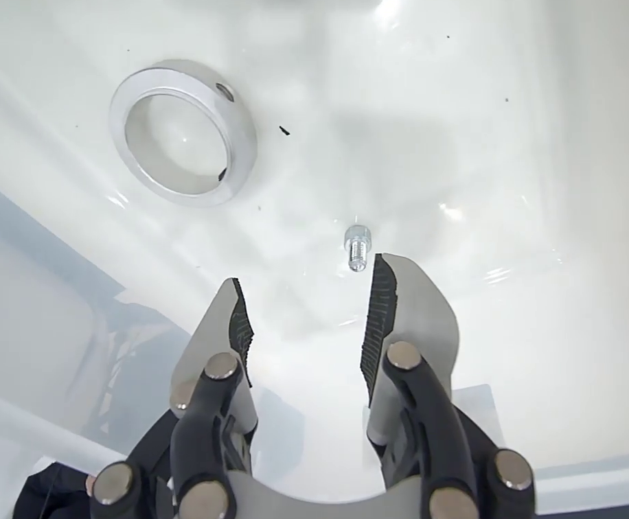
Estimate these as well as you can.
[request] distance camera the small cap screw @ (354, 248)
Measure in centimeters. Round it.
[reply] 15
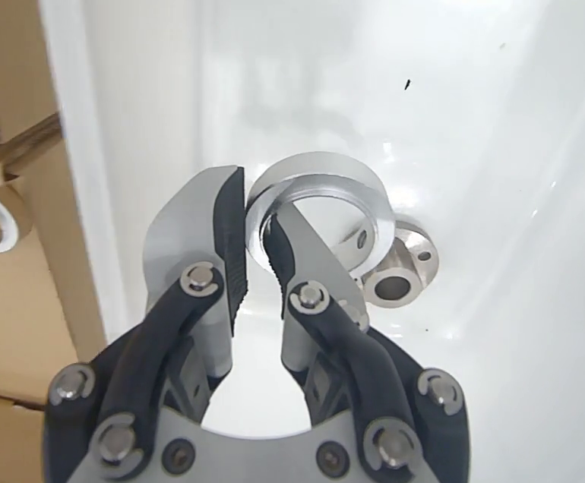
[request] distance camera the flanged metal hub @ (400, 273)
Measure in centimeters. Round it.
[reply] 19
